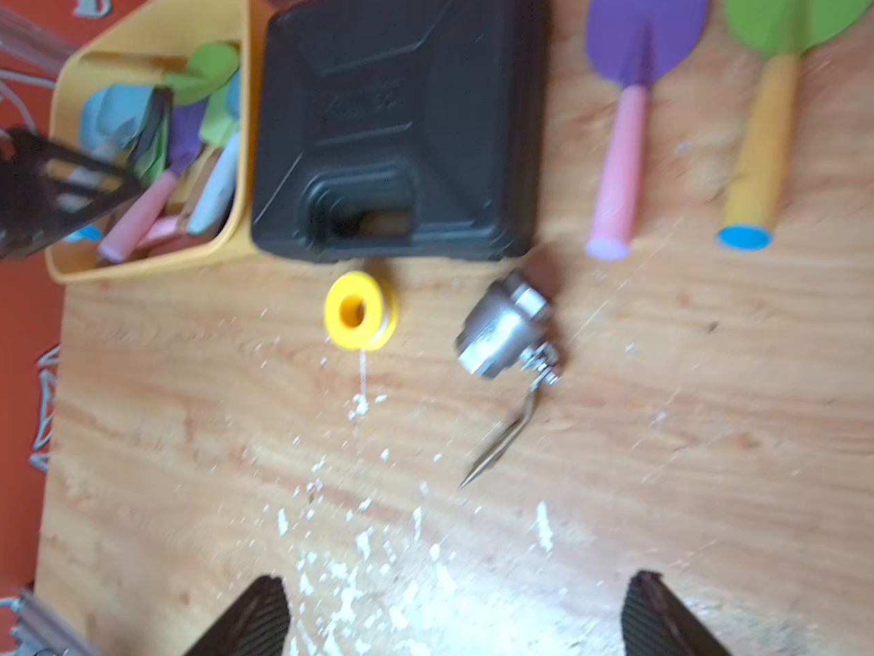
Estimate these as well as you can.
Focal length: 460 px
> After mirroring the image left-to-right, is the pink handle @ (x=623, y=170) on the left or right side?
left
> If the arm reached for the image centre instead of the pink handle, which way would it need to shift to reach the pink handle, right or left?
right
